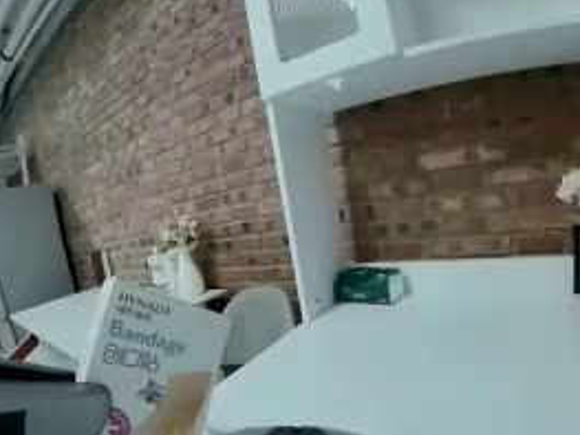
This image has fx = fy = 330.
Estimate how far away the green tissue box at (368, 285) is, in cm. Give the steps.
Actual size ≈ 18.3 cm
Opposite edges: (336, 285), (406, 285)
Apparent size = 406 − 336 = 70 px
Distance from the camera = focal length × actual size ÷ apparent size = 330 × 18.3 ÷ 70 = 86.3 cm
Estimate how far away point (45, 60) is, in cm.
189.1
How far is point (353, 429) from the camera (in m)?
0.389
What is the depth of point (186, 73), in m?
1.213
